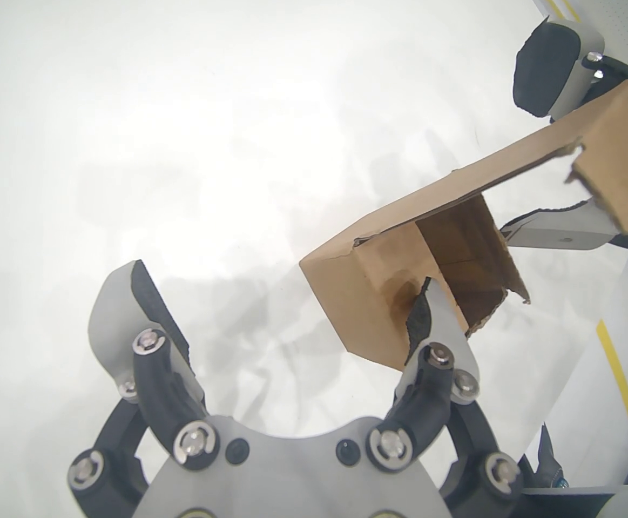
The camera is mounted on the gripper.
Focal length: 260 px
- If I'm looking through this camera, how far away is the point at column 321, row 109? Answer in a sentence.
- The distance between the camera and the point at column 321, row 109 comes out to 8.6 inches.
- How far into the scene is the point at column 365, row 240, counting from the camera? Answer in a sentence.
- The depth at the point at column 365, row 240 is 5.1 inches.
- please estimate depth for the point at column 91, row 126
Answer in a sentence.
- In camera coordinates, the point at column 91, row 126 has a depth of 6.0 inches.
